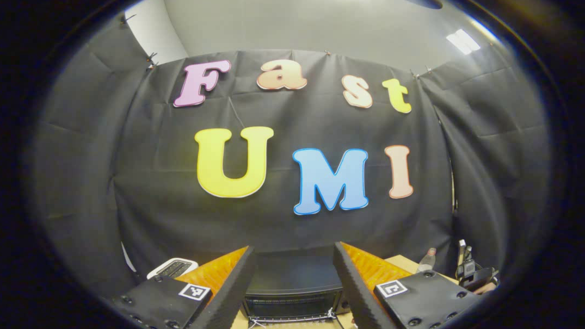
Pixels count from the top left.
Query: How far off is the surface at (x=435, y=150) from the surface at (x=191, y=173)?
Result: It comes to 136.4 cm.
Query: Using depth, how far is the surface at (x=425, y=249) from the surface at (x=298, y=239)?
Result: About 86.6 cm.
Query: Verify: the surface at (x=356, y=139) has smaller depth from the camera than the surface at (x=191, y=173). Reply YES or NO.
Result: NO
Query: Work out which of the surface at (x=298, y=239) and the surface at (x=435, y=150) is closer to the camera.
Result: The surface at (x=298, y=239) is in front.
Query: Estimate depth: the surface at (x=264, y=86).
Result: 78.6 cm.
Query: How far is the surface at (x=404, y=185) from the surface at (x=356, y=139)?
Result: Around 39.0 cm, point to point.
